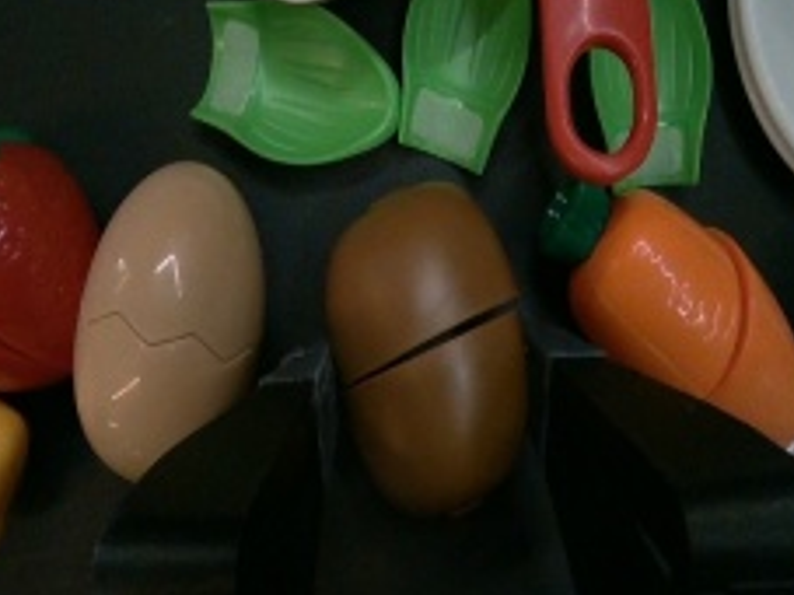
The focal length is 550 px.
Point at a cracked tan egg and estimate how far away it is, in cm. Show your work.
Position in the image: (173, 302)
Edges: (78, 320), (260, 320)
Apparent span = 260 - 78 = 182 px
Physical span: about 4.0 cm
Depth = focal length * physical span / apparent span = 550 * 4.0 / 182 = 12.1 cm
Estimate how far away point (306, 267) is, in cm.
15.8
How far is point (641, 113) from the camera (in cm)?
12.5
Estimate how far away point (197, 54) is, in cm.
16.0
